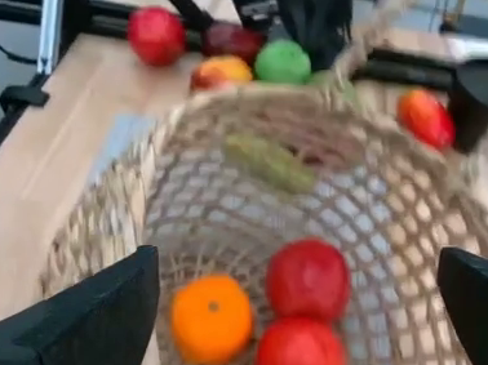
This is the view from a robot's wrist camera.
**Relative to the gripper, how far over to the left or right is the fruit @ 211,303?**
5.7 centimetres to the left, approximately.

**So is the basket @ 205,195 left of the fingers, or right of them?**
For the basket @ 205,195, it's left.

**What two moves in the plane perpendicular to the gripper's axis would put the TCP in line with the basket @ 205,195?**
It's 7.4 centimetres to the left and 10.1 centimetres down in the gripper's frame.

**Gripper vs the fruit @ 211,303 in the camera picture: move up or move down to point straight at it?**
Move down in the image.

